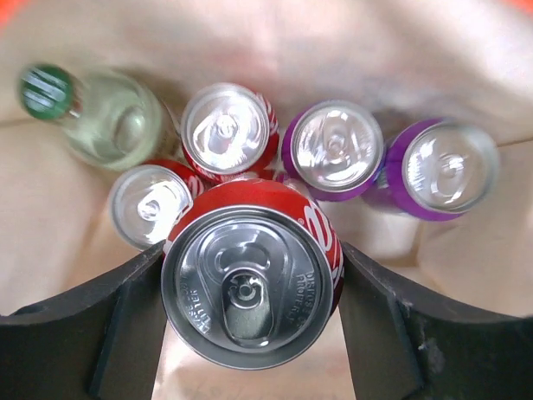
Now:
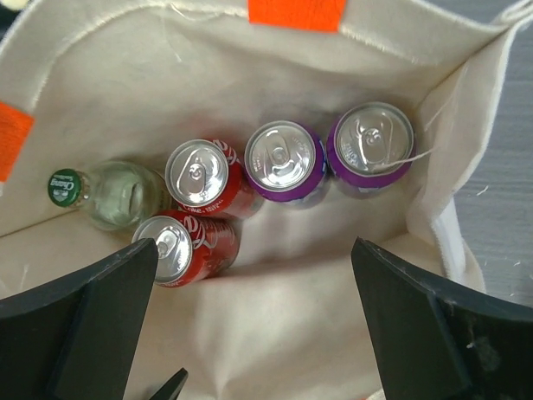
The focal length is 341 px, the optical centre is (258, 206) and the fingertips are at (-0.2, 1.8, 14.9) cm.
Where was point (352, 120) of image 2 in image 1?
[433, 136]
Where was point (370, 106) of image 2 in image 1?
[466, 130]
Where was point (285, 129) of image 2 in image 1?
[353, 116]
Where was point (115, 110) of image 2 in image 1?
[149, 9]
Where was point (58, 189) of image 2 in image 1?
[35, 91]
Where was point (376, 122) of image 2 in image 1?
[461, 150]
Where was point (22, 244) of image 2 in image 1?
out of view
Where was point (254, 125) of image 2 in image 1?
[307, 92]
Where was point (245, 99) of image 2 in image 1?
[317, 59]
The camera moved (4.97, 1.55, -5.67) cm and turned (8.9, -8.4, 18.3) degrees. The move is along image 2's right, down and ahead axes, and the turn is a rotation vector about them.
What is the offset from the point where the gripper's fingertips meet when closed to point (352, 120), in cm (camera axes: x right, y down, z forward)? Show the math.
In image 1: (433, 136)
Lens distortion: small
Without the rotation = (433, 136) rotated by (-8.9, 8.4, -18.3) degrees = (468, 124)
Shift in x = 468 - 352 = 116 px
Pixels from centre = 468 - 258 = 210 px
Depth = (focal length * move right - pixels from centre * move ahead) / shift = (341 * 4.97 - 210 * (-5.67)) / 116 = (1694.77 - (-1190.7)) / 116 = 2885.47 / 116 = 24.9 cm
Right of the camera = (x - centre x) * depth / focal length = (352 - 258) * 24.9 / 341 = 6.9 cm
Down from the camera = (y - centre y) * depth / focal length = (120 - 206) * 24.9 / 341 = -6.3 cm
Offset = (right, down, depth) - fingertips = (6.9, -6.3, 24.9) - (-0.2, 1.8, 14.9) = (7.1, -8.1, 10.0) cm
If I closed now, would that point be between the fingertips? no
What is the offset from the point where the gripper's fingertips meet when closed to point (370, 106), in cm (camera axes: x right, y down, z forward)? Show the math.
In image 1: (466, 130)
Lens distortion: small
Without the rotation = (466, 130) rotated by (-8.9, 8.4, -18.3) degrees = (501, 106)
Shift in x = 501 - 370 = 131 px
Pixels from centre = 501 - 258 = 243 px
Depth = (focal length * move right - pixels from centre * move ahead) / shift = (341 * 4.97 - 243 * (-5.67)) / 131 = (1694.77 - (-1377.81)) / 131 = 3072.58 / 131 = 23.5 cm
Right of the camera = (x - centre x) * depth / focal length = (370 - 258) * 23.5 / 341 = 7.7 cm
Down from the camera = (y - centre y) * depth / focal length = (106 - 206) * 23.5 / 341 = -6.9 cm
Offset = (right, down, depth) - fingertips = (7.7, -6.9, 23.5) - (-0.2, 1.8, 14.9) = (7.9, -8.7, 8.6) cm
If I closed now, would that point be between the fingertips? no
